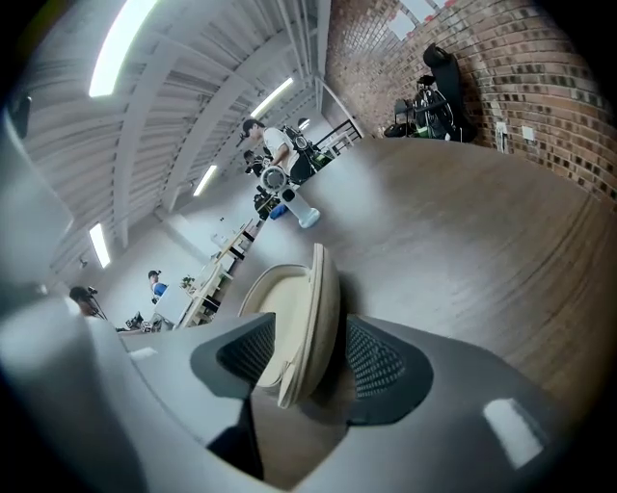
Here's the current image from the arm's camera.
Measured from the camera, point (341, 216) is 30.4cm away.
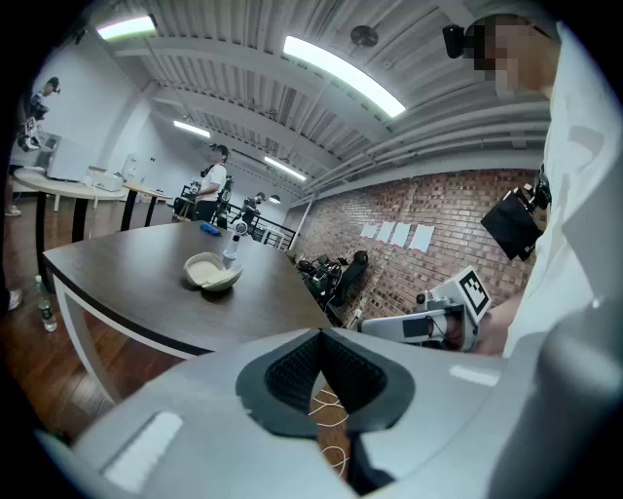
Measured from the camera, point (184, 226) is 68.1cm away.
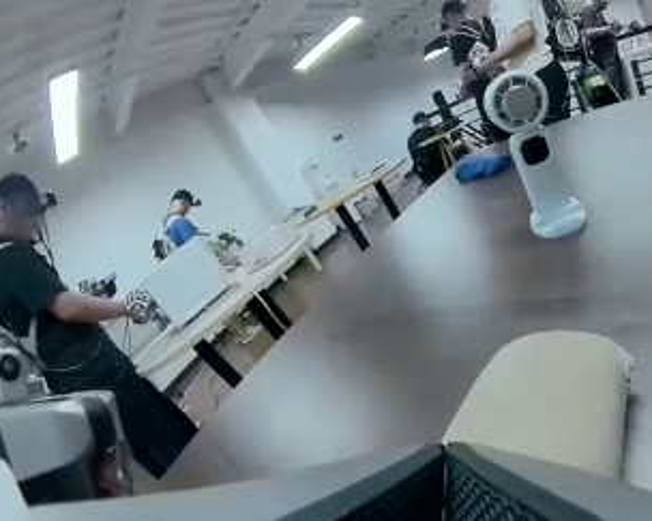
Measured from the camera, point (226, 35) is 378.9cm away.
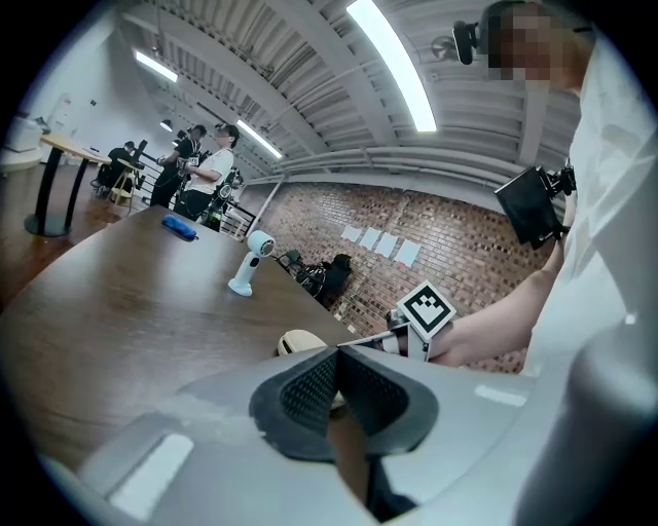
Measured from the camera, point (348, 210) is 241.1cm away.
